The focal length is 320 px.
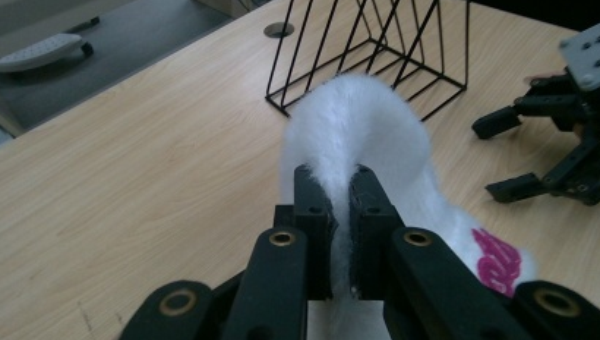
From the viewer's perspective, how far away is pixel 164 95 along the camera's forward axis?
422mm

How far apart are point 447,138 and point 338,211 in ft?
0.969

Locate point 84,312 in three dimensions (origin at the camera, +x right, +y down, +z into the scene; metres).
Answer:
(-0.178, 0.118, 0.259)

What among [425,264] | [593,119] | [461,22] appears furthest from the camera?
[461,22]

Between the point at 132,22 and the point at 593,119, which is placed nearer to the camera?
the point at 593,119

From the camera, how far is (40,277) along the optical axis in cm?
28.0

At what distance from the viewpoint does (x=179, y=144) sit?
36.7 cm

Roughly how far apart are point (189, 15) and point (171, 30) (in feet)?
0.514

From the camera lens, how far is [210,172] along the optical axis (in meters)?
0.339

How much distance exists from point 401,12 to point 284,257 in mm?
544

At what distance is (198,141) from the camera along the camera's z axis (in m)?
0.367

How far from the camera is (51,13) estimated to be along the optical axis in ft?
3.579

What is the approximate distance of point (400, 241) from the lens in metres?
0.069

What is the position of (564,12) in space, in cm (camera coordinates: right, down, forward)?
(88.9, -53.0, 106.6)

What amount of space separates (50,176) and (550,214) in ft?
1.669

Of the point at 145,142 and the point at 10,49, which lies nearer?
the point at 145,142

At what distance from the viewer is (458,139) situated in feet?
1.115

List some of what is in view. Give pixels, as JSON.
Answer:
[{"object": "beanie", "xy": [369, 132]}]
